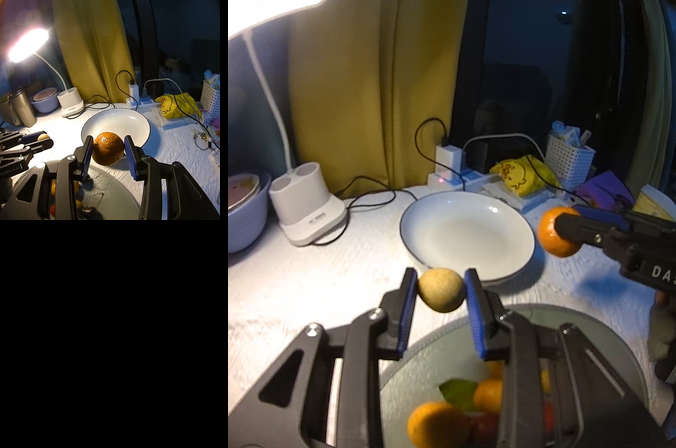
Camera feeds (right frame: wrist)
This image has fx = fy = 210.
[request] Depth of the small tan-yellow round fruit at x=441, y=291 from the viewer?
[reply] 10.5 cm.
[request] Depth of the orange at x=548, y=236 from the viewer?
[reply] 15.7 cm.
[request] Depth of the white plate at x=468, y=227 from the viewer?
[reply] 30.7 cm.
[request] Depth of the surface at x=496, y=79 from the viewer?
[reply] 41.8 cm.
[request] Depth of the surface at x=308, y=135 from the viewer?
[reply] 24.4 cm.
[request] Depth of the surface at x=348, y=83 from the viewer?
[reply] 21.3 cm.
